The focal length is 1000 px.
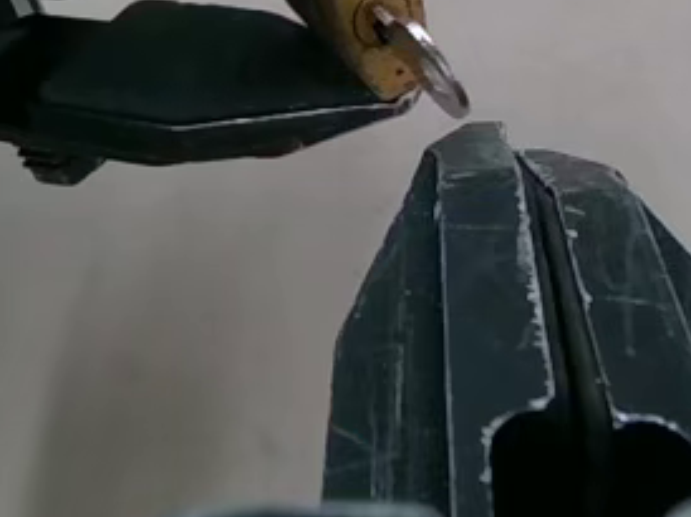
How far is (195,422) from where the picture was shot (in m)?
0.21

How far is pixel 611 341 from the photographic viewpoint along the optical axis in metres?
0.07

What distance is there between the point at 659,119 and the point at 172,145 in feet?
0.37

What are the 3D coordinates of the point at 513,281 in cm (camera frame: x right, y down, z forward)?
(1.2, 0.1, 6.9)

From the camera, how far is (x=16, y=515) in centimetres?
21.3

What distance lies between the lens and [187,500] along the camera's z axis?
201mm

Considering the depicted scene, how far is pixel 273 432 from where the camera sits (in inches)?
7.93

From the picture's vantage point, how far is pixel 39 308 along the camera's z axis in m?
0.24

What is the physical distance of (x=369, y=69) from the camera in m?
0.13

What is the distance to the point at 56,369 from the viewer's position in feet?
0.75

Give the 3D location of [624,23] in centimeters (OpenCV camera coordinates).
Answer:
(6.4, -5.3, 21.9)

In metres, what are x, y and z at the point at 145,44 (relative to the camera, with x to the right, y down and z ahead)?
(-0.028, -0.031, 0.143)

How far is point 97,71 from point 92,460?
0.10m

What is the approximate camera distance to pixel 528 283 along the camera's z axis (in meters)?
0.07
